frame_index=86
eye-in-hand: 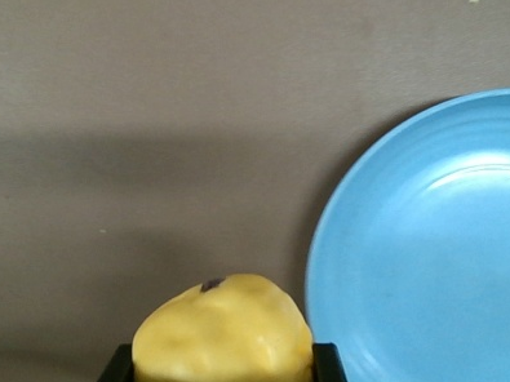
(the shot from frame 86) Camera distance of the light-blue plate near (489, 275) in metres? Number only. 0.261
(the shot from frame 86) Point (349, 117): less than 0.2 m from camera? No
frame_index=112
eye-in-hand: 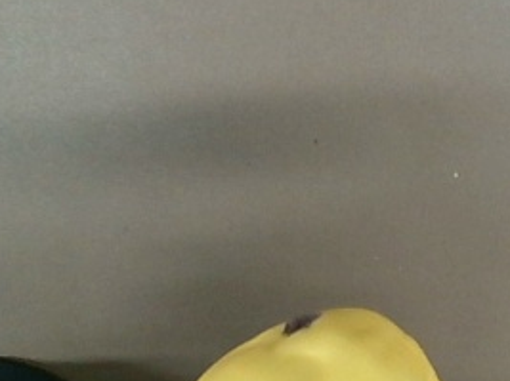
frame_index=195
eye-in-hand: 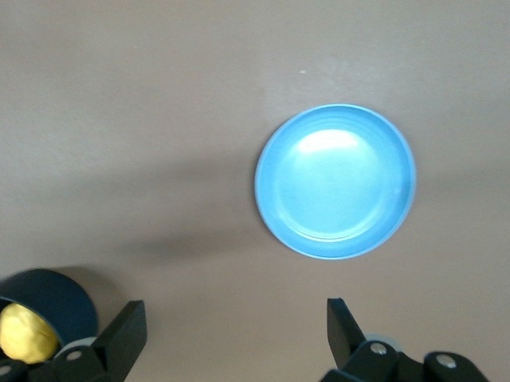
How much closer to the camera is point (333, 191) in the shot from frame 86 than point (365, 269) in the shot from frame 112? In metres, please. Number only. 0.041
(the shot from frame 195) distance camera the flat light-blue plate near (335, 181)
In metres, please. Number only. 0.400
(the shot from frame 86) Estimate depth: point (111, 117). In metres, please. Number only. 0.271
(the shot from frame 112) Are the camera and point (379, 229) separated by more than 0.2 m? Yes
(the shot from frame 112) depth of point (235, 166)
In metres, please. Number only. 0.316
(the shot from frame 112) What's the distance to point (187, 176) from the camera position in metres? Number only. 0.323
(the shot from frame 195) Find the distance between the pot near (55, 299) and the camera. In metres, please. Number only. 0.391
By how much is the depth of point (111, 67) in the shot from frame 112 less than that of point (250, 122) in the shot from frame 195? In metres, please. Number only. 0.070
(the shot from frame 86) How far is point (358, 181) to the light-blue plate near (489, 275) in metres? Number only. 0.091
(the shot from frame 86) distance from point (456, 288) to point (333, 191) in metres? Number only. 0.083
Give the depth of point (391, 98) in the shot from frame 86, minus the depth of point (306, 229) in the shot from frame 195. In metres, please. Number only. -0.154
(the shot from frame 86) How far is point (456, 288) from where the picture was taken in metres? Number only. 0.263
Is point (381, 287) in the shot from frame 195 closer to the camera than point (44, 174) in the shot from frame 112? No
